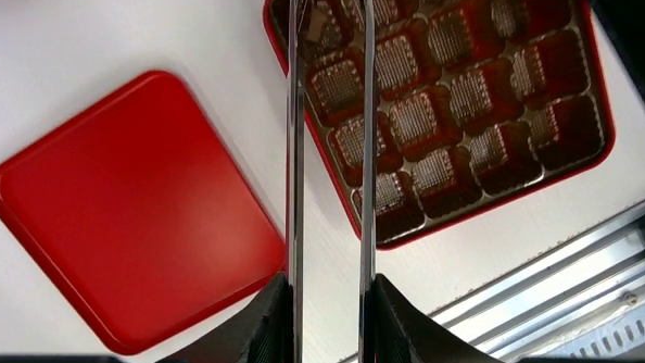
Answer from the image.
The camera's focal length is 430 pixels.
<question>what's the side-to-side gap from the fingers to the red lid</question>
<answer>left 16.0 centimeters</answer>
<question>how much left or right till im lined up with the tray at x=493, y=107</question>
<answer>right 11.6 centimeters</answer>
<question>How far away along the pointing direction is the tray at x=493, y=107 from the gripper fingertips?</question>
<answer>18.3 centimeters</answer>
<question>Is the red lid beyond where the jaws end up after a 8 centimeters advance along their pointing direction?</question>
<answer>yes</answer>
